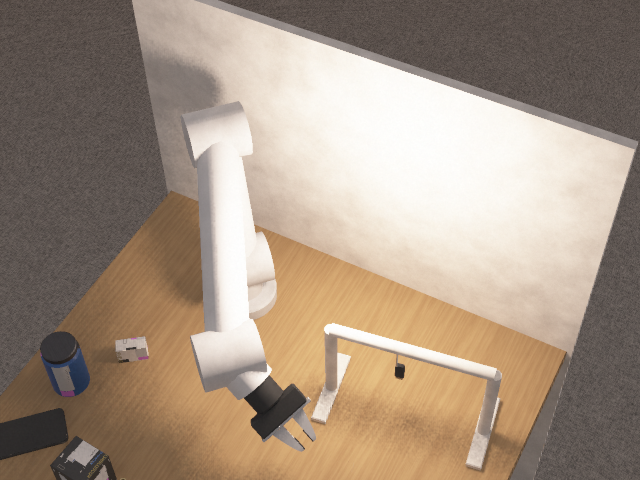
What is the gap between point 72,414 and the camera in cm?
207.6

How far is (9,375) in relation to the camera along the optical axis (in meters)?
3.003

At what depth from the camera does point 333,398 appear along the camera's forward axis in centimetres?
207.7

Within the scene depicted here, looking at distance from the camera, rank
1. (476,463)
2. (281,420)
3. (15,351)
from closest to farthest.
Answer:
(281,420), (476,463), (15,351)

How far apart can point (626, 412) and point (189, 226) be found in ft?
4.417

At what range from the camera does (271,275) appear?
214.2 centimetres

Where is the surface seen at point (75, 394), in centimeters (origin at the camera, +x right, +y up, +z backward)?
(-48.4, -30.6, -209.2)

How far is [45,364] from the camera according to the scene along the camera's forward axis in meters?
2.019

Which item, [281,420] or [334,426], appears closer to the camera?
[281,420]

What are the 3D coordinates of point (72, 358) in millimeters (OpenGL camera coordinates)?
(-473, -227, -2020)

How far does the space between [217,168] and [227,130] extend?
0.076 meters

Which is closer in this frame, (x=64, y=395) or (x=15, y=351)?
(x=64, y=395)

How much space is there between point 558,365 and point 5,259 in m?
1.858

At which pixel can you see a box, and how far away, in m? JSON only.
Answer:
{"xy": [131, 349], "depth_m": 2.119}

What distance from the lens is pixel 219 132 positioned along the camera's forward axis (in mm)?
1963

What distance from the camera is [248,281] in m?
2.132

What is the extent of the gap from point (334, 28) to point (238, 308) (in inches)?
89.98

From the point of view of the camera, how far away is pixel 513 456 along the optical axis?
6.577ft
